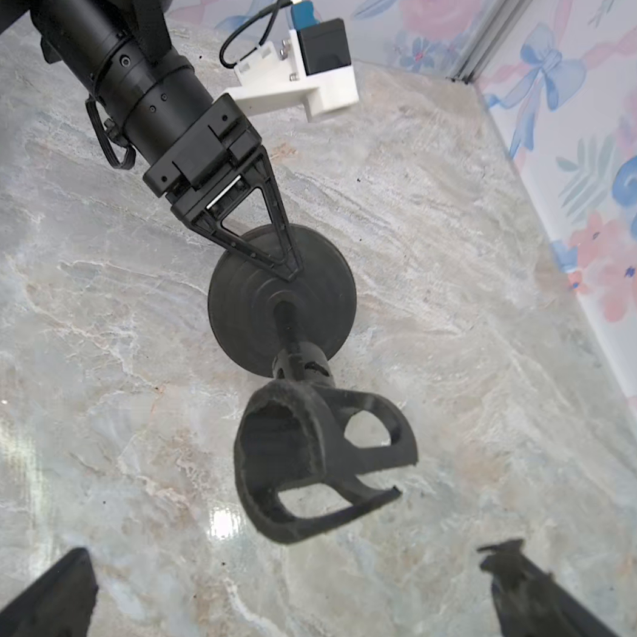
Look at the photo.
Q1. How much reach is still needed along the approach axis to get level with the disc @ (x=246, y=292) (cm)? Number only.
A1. 21.1

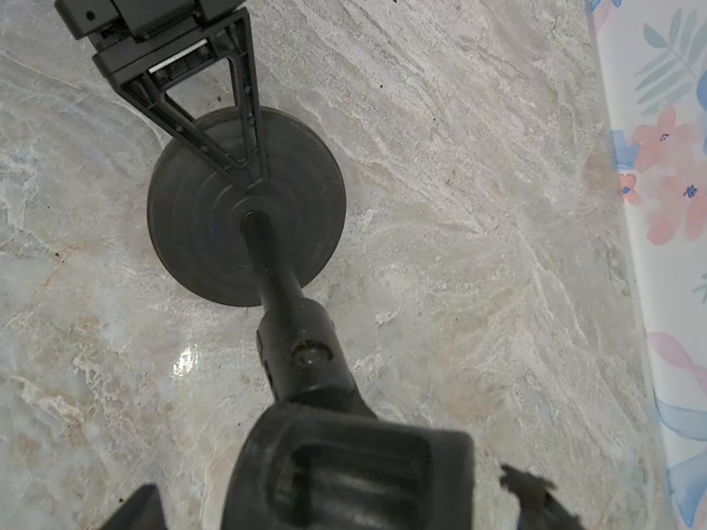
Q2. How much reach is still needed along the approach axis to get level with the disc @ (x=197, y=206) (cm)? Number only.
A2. 16.9

